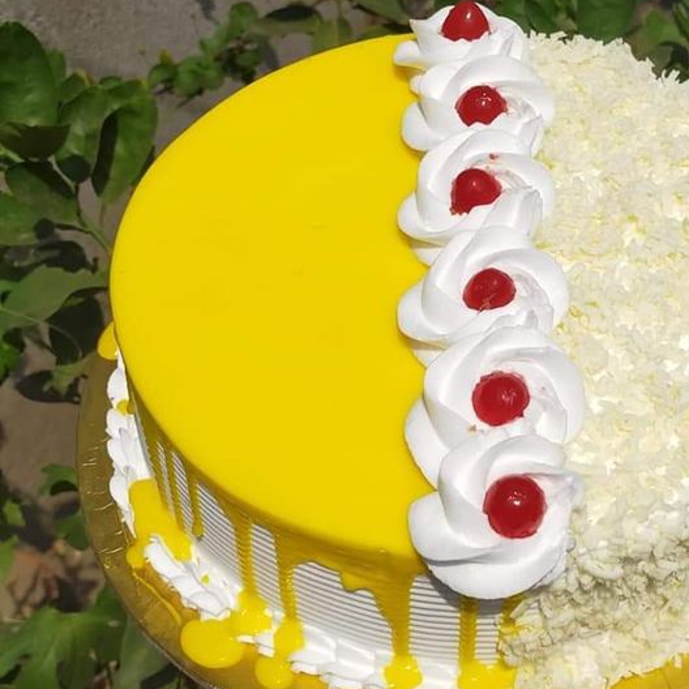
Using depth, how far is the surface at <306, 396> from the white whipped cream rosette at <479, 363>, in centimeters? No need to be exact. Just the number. 5
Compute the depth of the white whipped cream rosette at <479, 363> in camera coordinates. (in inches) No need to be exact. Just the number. 19
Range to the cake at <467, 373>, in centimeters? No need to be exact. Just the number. 49
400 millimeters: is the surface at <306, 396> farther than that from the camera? Yep.
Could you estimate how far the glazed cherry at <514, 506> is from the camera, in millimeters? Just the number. 470
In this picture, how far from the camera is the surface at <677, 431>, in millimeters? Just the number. 505
